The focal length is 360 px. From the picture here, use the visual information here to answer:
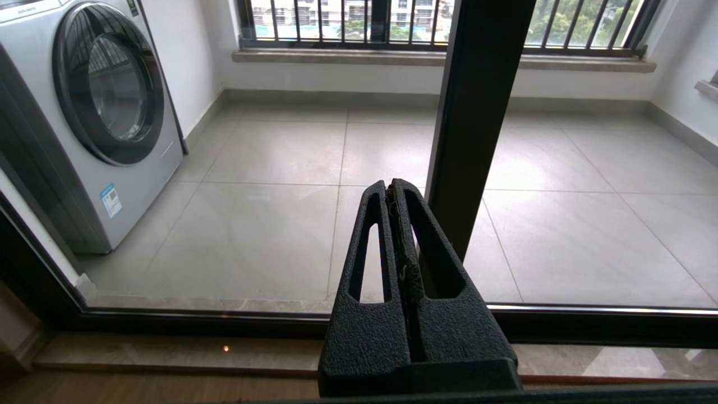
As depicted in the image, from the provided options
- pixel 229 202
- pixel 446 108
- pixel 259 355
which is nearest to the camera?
pixel 446 108

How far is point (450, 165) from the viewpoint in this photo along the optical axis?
0.631 meters

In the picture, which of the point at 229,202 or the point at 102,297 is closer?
the point at 102,297

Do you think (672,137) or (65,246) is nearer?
(65,246)

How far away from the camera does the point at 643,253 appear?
122.1 cm

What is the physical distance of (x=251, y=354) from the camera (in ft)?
3.006

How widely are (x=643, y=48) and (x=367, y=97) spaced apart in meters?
1.550

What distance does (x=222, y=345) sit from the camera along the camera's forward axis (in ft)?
3.053

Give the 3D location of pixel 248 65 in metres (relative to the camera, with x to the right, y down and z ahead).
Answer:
(-0.604, -0.726, 1.957)

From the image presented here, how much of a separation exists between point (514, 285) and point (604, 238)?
416mm

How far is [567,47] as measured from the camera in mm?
2063

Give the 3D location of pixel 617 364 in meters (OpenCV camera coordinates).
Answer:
(0.680, 0.435, 0.952)

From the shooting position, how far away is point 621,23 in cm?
197.5

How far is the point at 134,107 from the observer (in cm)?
120.0

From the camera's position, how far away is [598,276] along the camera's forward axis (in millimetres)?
1165

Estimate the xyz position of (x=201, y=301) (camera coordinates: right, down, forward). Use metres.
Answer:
(-0.454, 0.288, 1.033)

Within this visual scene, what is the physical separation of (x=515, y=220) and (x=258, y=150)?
1144 millimetres

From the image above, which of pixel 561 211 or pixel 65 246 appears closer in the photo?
pixel 65 246

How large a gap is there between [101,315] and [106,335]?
6.5 centimetres

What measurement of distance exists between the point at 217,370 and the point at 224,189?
2.483ft

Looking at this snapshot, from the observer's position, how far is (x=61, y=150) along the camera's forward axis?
3.038ft

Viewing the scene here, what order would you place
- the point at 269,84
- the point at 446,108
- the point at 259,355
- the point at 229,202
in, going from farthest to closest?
the point at 269,84 → the point at 229,202 → the point at 259,355 → the point at 446,108

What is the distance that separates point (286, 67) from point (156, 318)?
147.4cm
